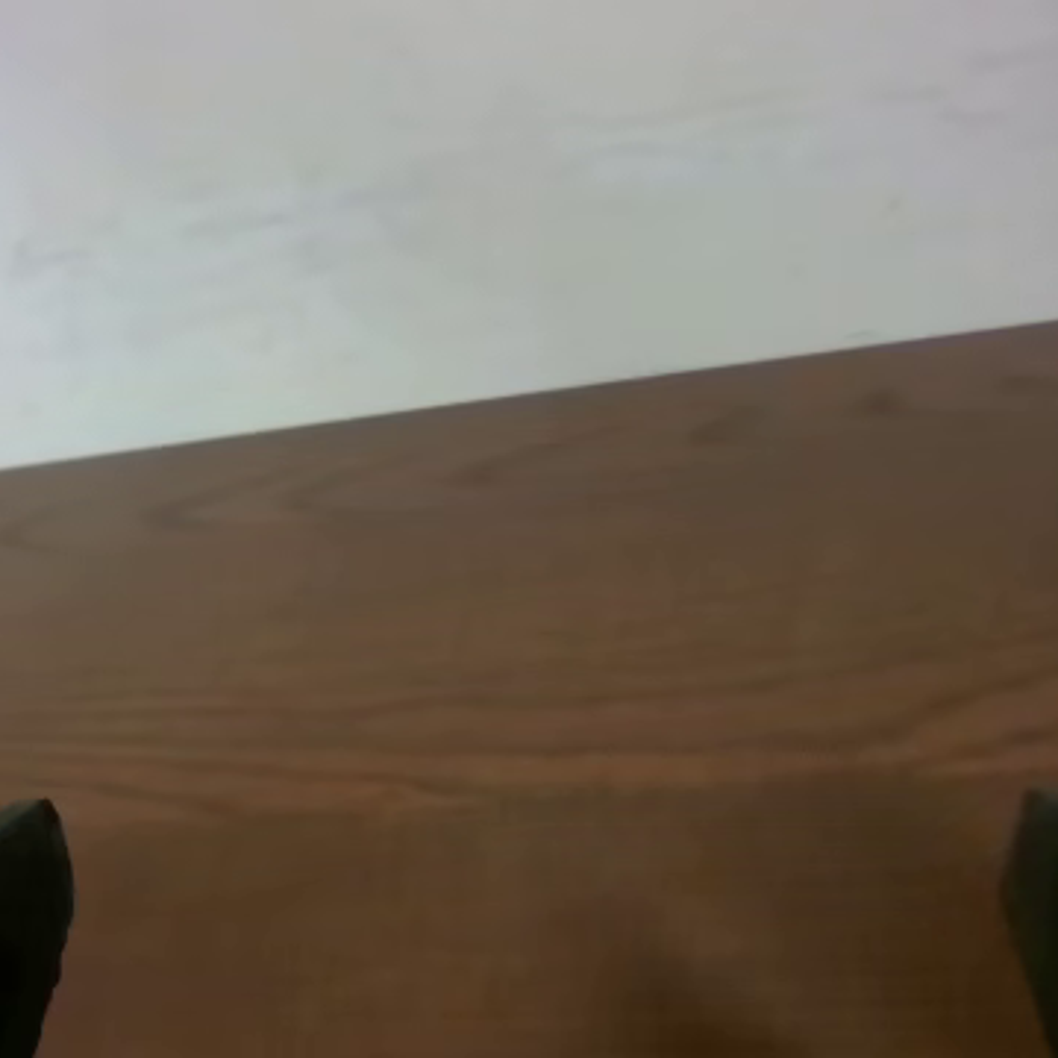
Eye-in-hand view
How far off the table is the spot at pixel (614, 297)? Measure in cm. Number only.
6

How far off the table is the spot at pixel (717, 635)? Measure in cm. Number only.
0

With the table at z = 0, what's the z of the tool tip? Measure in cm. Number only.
17

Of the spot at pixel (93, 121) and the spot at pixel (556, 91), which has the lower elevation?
spot at pixel (556, 91)

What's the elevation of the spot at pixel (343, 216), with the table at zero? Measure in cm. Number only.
13

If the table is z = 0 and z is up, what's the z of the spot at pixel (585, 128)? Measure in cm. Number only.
15

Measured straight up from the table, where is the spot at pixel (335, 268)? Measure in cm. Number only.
10

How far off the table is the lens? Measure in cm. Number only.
25

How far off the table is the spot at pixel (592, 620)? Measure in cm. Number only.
0

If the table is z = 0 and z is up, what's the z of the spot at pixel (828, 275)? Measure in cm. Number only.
5

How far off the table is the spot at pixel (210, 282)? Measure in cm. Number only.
11

